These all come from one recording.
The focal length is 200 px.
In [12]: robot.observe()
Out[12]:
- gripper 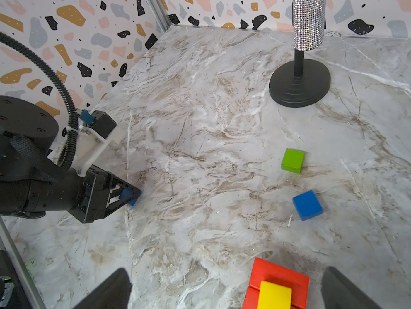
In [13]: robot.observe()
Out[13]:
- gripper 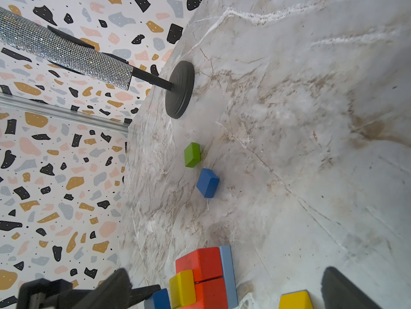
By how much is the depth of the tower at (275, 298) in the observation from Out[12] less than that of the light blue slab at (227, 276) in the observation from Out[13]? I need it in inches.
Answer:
1.2 inches.
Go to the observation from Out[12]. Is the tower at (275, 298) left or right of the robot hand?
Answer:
Right.
